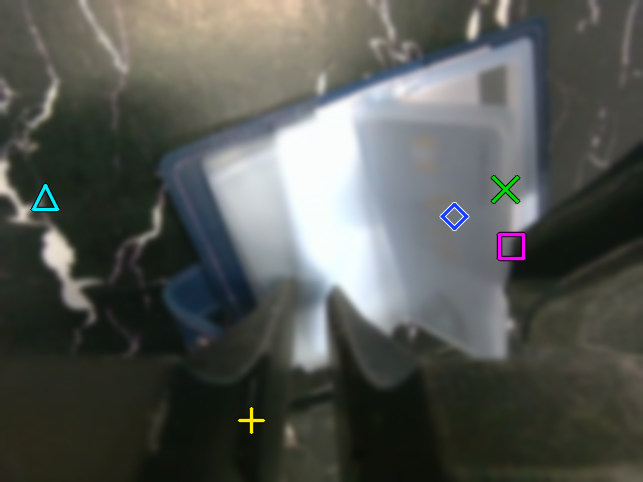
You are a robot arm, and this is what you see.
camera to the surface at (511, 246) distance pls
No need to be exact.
121 mm

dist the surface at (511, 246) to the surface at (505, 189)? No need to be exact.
26 mm

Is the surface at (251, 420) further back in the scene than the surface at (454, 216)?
no

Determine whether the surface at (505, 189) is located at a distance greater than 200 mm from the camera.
no

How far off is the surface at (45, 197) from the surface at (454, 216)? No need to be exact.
125 mm

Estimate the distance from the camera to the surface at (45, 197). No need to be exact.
118 mm

